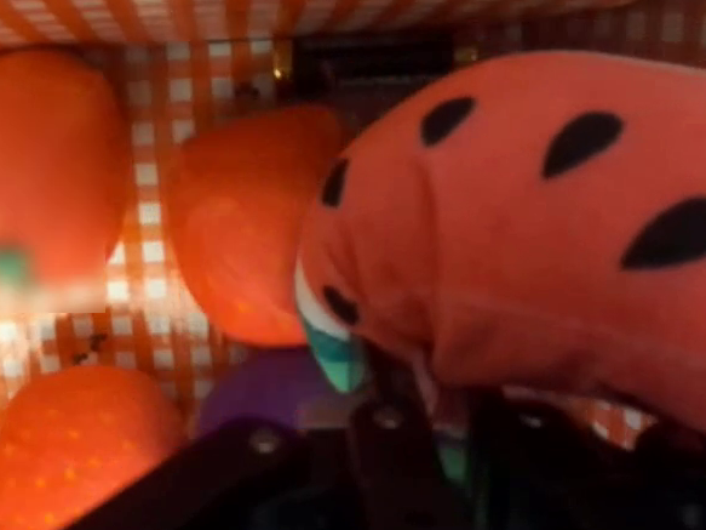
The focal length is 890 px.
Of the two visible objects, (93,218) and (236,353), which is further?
(236,353)

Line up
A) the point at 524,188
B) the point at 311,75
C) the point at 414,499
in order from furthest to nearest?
1. the point at 311,75
2. the point at 524,188
3. the point at 414,499

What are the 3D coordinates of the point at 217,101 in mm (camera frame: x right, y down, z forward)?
(-35, -42, 225)

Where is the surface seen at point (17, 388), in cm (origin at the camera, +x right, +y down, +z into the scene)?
(-9.7, 3.6, 24.8)

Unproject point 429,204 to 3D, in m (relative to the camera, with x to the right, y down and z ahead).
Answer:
(0.011, -0.009, 0.133)

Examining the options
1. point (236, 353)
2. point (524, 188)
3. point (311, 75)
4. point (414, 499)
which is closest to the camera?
point (414, 499)

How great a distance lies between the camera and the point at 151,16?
17.4 cm

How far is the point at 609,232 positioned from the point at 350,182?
45 mm

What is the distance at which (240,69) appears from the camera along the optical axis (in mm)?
222

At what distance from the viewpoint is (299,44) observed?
0.22m

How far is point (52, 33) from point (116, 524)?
12.0cm

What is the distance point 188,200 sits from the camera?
0.20m

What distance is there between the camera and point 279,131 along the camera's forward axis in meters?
0.20

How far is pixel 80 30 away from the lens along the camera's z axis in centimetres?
18.2

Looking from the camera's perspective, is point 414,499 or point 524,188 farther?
point 524,188

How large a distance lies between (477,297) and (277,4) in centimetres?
7.5

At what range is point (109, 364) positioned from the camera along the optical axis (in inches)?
9.83

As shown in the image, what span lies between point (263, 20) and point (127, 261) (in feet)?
0.28

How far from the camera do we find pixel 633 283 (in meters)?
0.11

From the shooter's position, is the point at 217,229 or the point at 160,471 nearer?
the point at 160,471

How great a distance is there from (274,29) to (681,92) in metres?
0.10

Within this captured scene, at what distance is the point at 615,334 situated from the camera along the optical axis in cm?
11.6
